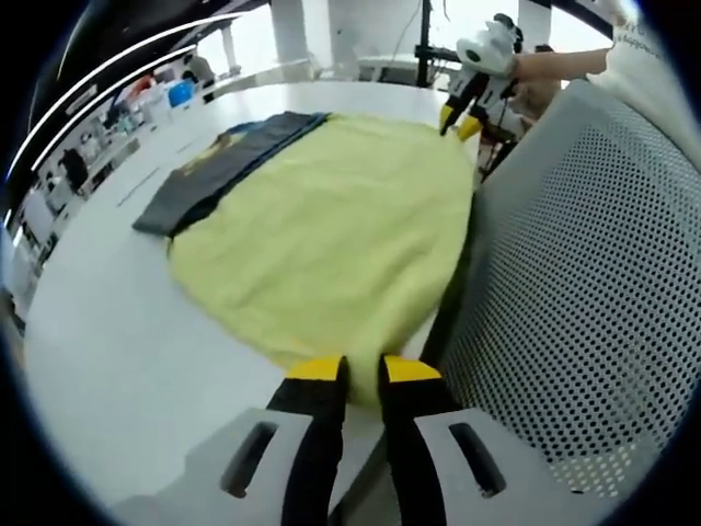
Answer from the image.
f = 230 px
Between the pale yellow garment near (329, 230) and the spot at pixel (285, 192), the one more in the foreground is the pale yellow garment near (329, 230).
Between the spot at pixel (366, 63) and the dark grey template near (214, 170), the one more in the foreground is the dark grey template near (214, 170).
Between the spot at pixel (437, 205) and the spot at pixel (245, 182), the one more in the foreground is the spot at pixel (437, 205).
The estimated depth of the spot at pixel (469, 181) from the camera is 8.7 inches.
From the viewpoint of this photo, the spot at pixel (455, 186) is 8.5 inches away.
The dark grey template near (214, 170) lies at a distance from the pale yellow garment near (329, 230) of about 8.8 inches.
As the crow flies, the spot at pixel (285, 192) to the spot at pixel (266, 207) is 1.0 inches.
The z-distance from the camera to the spot at pixel (266, 207) is 8.1 inches.
